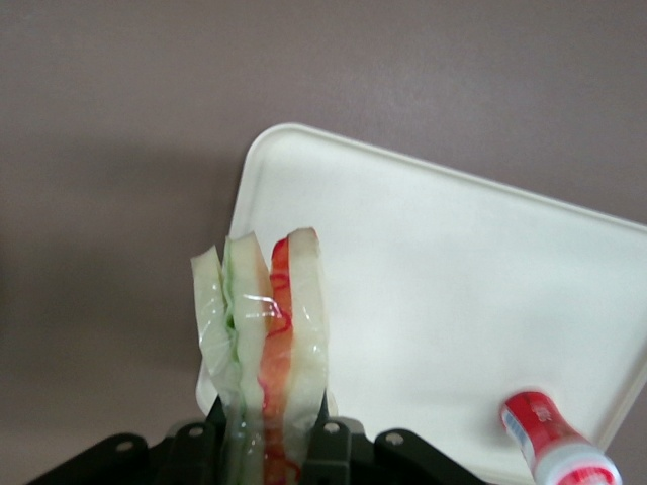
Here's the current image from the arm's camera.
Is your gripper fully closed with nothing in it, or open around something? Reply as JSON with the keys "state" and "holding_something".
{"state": "open around something", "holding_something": true}
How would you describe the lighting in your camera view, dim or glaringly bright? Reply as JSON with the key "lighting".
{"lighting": "dim"}
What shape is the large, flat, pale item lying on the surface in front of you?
It looks like a rectangle with rounded corners.
please estimate depth for pixel (482, 15)
In centimeters, please.
27.9
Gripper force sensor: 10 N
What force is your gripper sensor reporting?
My gripper force sensor is reporting 10 N.
What's the camera's distance to pixel (453, 448) in centimeters?
37.2
When you look at this picture and think about how far things are from the camera, which would you say is nearer, the cream tray seen at (435, 283) or the sandwich seen at (264, 333)?
sandwich
